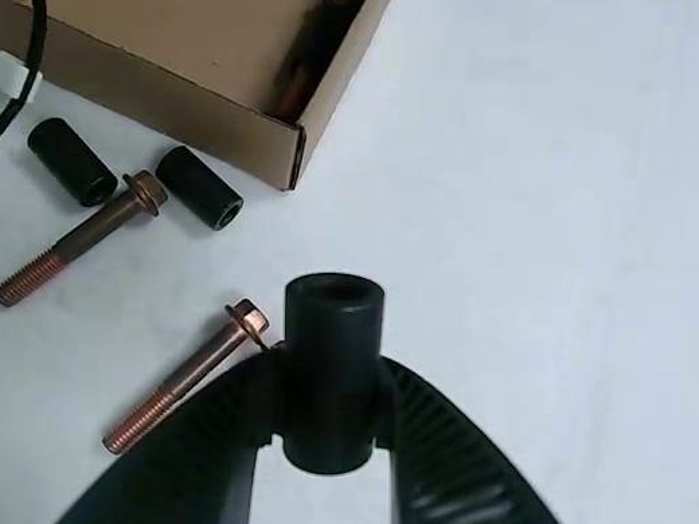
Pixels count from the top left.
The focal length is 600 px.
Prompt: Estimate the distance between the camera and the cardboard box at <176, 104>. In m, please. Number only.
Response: 0.234

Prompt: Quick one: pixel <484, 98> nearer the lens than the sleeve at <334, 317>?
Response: No.

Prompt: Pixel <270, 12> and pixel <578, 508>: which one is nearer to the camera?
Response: pixel <578, 508>

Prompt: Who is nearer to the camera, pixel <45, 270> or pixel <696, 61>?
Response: pixel <45, 270>

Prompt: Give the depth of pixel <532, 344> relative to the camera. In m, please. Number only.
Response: 0.260

